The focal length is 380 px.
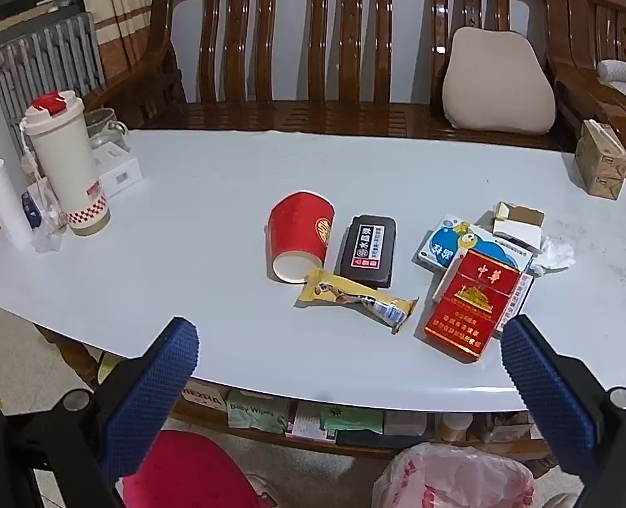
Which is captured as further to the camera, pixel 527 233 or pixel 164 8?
pixel 164 8

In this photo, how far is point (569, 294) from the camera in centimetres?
34.7

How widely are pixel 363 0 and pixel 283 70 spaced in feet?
1.439

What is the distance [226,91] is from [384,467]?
142.7 cm

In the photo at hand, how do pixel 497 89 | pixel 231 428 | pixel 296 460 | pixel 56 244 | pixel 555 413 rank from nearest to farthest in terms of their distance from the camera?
pixel 555 413
pixel 56 244
pixel 231 428
pixel 296 460
pixel 497 89

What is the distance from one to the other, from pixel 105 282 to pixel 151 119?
1242 mm

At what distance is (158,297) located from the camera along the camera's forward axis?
1.300ft

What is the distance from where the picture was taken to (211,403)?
616mm

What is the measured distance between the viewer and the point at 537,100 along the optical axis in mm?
1035

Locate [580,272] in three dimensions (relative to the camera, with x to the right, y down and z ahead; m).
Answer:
(0.308, 0.031, 0.366)

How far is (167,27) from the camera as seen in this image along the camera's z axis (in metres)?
1.283

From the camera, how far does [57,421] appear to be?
63 millimetres

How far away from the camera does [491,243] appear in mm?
364

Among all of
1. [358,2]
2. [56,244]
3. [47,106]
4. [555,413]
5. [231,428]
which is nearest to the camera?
[555,413]

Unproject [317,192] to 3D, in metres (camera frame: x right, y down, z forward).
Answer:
(0.006, -0.086, 0.525)

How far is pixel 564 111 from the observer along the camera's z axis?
3.274 feet

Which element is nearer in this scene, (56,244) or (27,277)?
(27,277)

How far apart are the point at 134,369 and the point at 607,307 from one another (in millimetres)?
434

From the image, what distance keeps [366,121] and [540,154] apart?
0.753 metres

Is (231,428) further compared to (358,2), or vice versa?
(358,2)

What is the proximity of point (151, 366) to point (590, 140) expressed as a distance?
638 millimetres

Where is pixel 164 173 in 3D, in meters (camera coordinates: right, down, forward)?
(-0.248, -0.127, 0.591)

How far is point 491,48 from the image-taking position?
1.069m
